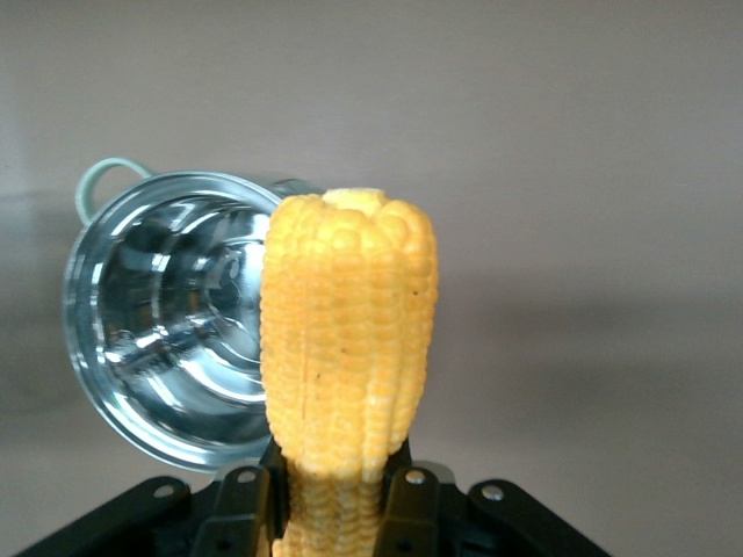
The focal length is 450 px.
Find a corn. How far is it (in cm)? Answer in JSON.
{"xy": [350, 290], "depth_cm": 10.8}
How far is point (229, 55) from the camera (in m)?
0.449
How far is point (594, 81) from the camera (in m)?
0.395
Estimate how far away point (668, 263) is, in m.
0.404
